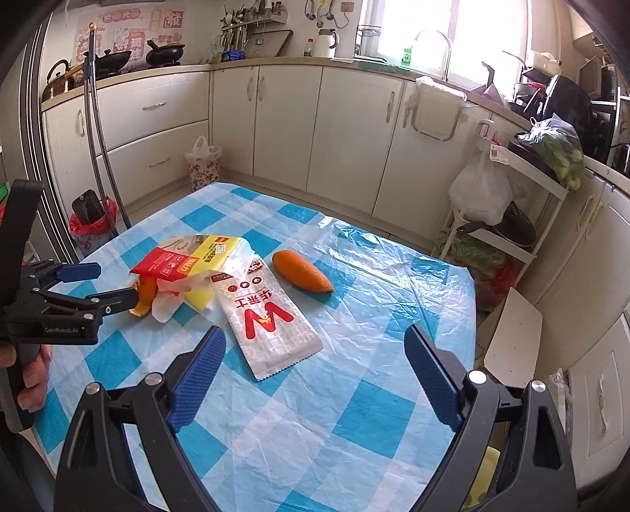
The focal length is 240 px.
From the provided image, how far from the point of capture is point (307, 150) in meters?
1.107

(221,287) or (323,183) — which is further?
(323,183)

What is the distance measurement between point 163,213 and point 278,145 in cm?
97.9

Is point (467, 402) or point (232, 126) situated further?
point (232, 126)

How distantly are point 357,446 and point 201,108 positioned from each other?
5.405ft

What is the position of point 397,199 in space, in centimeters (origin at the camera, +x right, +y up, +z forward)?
(36.8, 29.2, 101.9)

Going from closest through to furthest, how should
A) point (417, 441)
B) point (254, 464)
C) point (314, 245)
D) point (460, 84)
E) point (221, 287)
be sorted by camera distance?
point (254, 464) → point (417, 441) → point (221, 287) → point (314, 245) → point (460, 84)

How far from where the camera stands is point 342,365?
8.00 inches

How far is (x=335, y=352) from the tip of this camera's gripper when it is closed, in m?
0.097

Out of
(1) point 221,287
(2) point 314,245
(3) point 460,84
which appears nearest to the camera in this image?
(1) point 221,287

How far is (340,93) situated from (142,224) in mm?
956

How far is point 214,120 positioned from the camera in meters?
1.221

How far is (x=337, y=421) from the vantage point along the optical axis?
16.2cm

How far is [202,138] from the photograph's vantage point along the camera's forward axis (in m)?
1.098

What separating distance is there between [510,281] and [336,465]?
945 mm

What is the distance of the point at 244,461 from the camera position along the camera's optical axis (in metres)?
0.128

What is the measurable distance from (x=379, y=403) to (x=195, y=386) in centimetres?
16.0

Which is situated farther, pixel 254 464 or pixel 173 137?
pixel 173 137

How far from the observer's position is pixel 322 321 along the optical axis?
238 millimetres

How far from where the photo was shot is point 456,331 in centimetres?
23.6

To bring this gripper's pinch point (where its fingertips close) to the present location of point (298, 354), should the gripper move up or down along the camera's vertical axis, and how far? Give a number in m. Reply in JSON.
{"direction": "down", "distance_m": 0.043}

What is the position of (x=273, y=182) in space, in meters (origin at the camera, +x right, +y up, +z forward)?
(-0.235, 0.465, 1.318)

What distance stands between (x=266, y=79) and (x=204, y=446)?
1.361m

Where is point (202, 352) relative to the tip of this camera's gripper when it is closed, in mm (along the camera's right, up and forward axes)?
(-46, 1, -43)

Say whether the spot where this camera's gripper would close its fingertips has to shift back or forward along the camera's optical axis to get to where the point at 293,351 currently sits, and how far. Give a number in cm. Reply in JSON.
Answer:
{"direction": "forward", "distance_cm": 7.3}

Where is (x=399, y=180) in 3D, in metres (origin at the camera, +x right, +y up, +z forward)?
(0.365, 0.361, 0.967)

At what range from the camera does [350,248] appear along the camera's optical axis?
12.93 inches
